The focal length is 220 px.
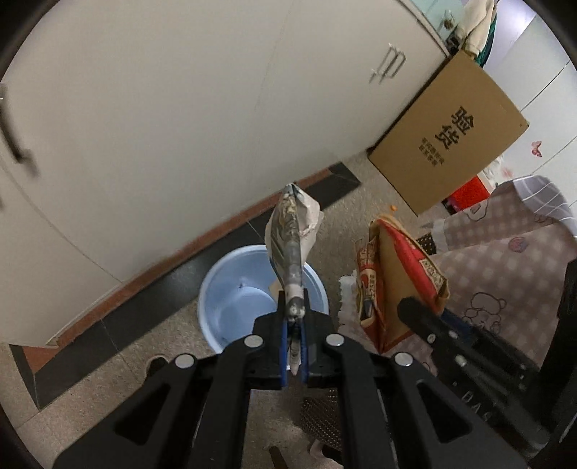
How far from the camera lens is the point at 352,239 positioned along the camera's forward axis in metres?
0.86

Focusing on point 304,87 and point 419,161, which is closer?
point 304,87

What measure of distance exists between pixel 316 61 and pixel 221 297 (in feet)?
1.89

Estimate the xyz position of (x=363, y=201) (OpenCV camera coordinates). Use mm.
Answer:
(341, -188, 968)

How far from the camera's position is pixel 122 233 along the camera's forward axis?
0.33 metres

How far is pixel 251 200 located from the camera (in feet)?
2.20

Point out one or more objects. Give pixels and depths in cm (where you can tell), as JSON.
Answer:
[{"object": "pale blue bin", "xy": [234, 291], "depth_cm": 58.0}, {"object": "speckled floor", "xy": [108, 389]}, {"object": "white cabinets", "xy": [162, 109], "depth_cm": 20.4}]

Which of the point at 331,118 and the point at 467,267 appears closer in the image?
the point at 467,267

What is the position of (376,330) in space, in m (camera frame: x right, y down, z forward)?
(0.072, 0.073, 0.162)

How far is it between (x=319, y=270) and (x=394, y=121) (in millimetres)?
833

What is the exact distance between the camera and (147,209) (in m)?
0.34

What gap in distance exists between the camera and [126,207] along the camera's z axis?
11.62 inches

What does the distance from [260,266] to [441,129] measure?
975mm

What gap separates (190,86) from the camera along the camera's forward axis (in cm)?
20.3

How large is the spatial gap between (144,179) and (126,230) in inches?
4.93

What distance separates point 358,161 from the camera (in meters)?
1.08

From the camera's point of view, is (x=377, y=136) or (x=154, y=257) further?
(x=377, y=136)

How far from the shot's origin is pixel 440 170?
33.49 inches
